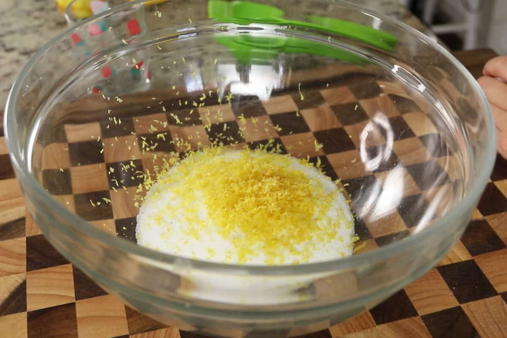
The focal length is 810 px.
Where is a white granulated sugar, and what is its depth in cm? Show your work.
Location: (222, 246)
Edges: (137, 222), (352, 223)
Apparent size = sqrt((352 - 137)^2 + (223 - 222)^2) = 215 px
Real size: about 13.0 cm
Distance = focal length * real size / apparent size = 810 * 13.0 / 215 = 49.0 cm
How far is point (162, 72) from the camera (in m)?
0.551
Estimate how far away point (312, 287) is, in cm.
37.8
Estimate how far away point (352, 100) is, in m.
0.556
